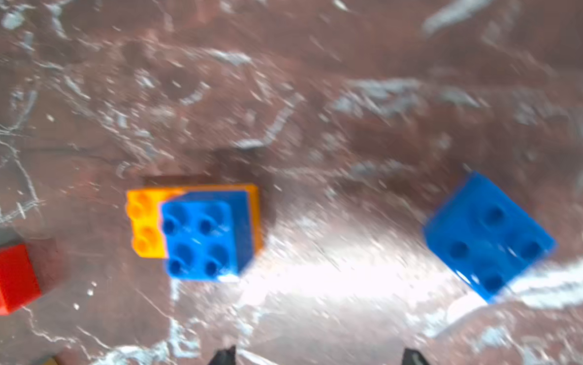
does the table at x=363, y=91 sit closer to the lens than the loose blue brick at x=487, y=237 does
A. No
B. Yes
A

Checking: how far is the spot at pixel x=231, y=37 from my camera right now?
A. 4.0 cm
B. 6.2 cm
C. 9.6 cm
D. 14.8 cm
D

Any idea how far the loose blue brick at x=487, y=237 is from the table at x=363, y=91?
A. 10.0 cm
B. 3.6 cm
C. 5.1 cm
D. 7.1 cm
D

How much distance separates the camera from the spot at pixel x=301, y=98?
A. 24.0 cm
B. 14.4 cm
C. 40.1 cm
B

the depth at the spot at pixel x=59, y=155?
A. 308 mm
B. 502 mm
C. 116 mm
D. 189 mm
D

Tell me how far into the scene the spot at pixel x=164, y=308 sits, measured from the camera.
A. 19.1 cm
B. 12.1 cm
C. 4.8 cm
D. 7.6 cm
A

